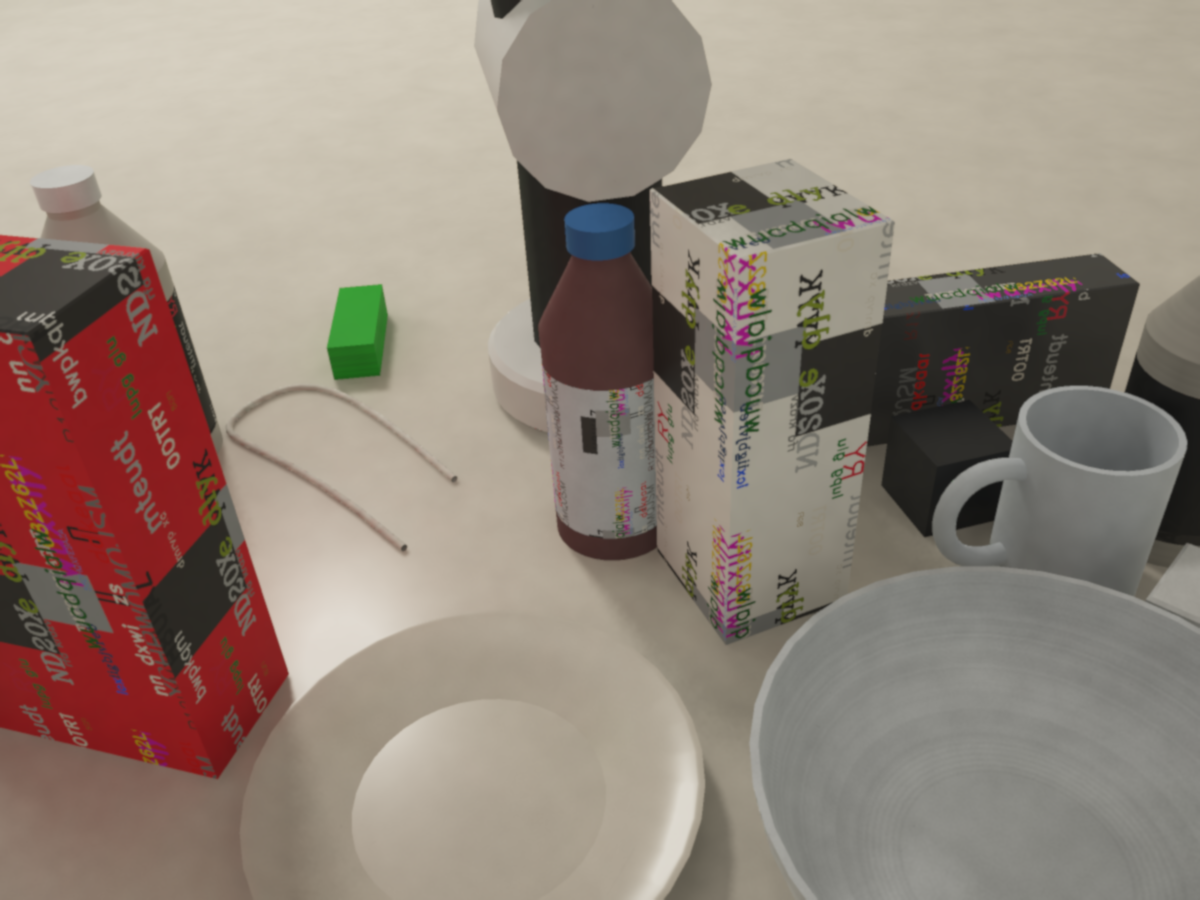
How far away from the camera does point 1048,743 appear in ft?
1.38

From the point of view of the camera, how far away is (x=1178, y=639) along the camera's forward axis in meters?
0.40

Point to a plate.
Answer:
(478, 770)

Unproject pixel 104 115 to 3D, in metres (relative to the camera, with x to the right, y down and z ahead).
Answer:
(-0.543, -0.366, 1.149)

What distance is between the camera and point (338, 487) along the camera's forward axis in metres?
0.59

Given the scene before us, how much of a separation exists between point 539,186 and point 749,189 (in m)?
0.18

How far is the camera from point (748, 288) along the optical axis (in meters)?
0.37

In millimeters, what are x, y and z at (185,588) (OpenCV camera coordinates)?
(-157, 52, 397)

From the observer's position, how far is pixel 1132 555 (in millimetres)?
458

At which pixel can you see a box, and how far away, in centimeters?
(999, 336), 56.8 centimeters

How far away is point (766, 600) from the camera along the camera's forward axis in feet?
1.56

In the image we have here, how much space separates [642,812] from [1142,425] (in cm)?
28.3

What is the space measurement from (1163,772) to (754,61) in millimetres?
977

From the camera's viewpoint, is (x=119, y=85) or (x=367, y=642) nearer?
(x=367, y=642)

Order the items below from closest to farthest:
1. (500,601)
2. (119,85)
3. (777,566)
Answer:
(777,566) < (500,601) < (119,85)

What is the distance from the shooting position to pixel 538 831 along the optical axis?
15.90 inches

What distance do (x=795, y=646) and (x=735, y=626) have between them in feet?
0.26

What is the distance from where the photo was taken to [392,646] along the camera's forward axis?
1.529ft

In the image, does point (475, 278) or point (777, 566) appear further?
point (475, 278)
